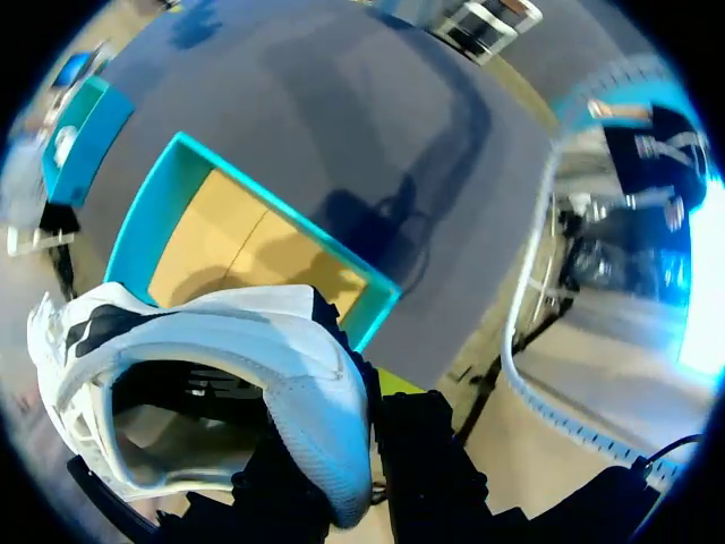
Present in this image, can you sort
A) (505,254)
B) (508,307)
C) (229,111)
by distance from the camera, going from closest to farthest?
(229,111) < (505,254) < (508,307)

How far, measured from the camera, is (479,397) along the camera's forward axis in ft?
4.64

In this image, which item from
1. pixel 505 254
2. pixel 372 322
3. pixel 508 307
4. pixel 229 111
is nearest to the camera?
pixel 372 322

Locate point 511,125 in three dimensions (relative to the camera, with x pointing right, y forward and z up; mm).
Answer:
(384, 428, 388)

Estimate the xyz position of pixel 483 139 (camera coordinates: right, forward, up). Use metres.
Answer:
(0.273, 0.419, 0.306)

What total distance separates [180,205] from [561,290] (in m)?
2.26

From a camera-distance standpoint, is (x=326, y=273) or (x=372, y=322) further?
(x=326, y=273)

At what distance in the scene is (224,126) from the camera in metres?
0.34

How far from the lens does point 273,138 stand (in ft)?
1.18

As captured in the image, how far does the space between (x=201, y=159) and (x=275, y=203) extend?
20.9cm

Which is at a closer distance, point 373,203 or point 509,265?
point 373,203

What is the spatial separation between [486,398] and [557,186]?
5.804ft

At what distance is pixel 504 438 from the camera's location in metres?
0.93

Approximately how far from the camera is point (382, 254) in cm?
40.7

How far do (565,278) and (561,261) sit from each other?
0.15 metres

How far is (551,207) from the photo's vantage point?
4.559 ft

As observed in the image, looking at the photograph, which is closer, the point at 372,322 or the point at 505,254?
the point at 372,322

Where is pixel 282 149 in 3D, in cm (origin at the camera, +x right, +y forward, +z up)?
(-13.8, 36.5, 22.7)

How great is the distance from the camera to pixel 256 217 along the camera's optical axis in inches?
14.38

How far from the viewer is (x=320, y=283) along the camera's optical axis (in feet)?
1.28

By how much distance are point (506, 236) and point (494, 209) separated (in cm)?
6.6

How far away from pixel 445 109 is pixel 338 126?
0.797 ft

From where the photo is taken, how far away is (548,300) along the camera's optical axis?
1.43m
